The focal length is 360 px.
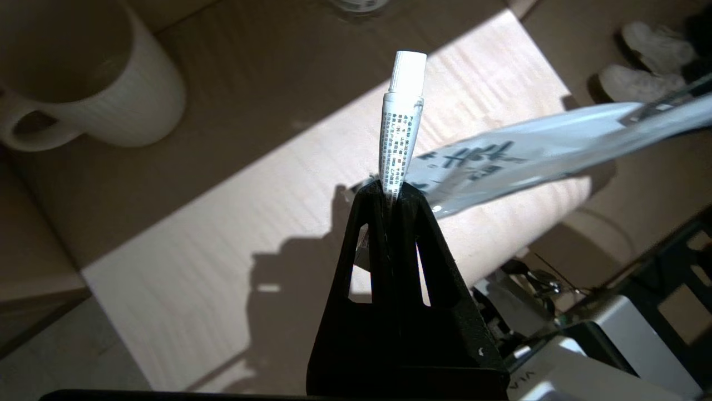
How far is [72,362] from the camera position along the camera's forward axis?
98.1 cm

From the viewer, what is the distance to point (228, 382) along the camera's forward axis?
0.299 meters

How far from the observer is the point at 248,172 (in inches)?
12.65

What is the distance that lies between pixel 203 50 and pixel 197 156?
0.100 meters

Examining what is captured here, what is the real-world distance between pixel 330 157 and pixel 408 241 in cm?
23.8

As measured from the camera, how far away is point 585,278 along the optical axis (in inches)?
44.85

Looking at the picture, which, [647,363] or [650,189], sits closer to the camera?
[647,363]

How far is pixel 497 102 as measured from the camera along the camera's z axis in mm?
351

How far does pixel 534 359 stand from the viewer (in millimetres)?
431

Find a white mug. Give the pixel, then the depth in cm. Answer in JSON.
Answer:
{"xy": [83, 72], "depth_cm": 27.4}

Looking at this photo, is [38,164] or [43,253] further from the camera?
[38,164]

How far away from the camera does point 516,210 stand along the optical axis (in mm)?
341

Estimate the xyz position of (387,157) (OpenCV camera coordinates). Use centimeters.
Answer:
(1.0, -1.6, 11.5)

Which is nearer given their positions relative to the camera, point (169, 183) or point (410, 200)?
point (410, 200)

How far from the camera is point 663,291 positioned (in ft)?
1.457

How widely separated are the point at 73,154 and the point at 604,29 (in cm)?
146.3

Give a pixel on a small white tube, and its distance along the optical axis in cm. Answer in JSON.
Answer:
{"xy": [402, 116], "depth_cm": 10.9}

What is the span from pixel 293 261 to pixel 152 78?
177 millimetres

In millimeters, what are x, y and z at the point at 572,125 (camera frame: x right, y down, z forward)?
(125, -47, 207)
